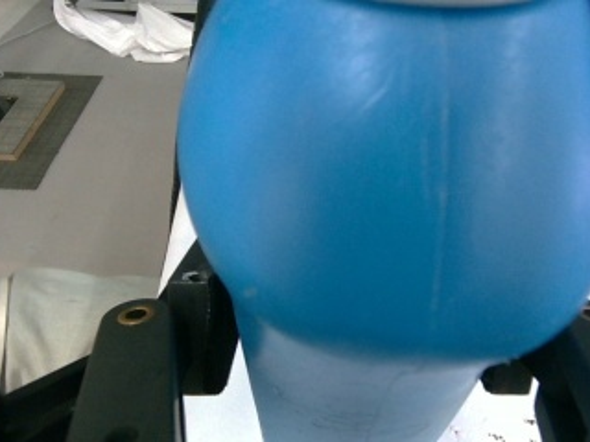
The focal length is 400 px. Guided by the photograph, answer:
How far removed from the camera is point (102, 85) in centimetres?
148.1

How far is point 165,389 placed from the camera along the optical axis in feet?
0.179

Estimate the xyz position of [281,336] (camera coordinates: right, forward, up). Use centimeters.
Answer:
(-0.2, 5.9, -1.7)

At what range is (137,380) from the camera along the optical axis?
0.056 meters

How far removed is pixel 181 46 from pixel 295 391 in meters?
1.757

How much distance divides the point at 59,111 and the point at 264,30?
158.8 cm

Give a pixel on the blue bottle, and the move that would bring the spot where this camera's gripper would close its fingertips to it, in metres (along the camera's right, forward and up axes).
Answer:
(395,174), offset (0.000, -0.064, 0.012)

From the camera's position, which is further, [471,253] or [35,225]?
[35,225]

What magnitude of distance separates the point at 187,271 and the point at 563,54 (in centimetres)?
7.1

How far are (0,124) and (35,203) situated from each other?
14.65 inches

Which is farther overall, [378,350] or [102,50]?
[102,50]

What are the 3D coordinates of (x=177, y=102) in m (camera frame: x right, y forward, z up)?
(-0.417, 1.438, 0.425)

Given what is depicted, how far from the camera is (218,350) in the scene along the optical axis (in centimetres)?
7.8

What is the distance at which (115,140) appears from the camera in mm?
1297

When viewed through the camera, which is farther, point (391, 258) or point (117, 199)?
point (117, 199)

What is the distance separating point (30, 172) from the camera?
3.929 ft

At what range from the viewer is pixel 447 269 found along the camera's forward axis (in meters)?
0.051

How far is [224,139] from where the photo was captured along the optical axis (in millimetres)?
54
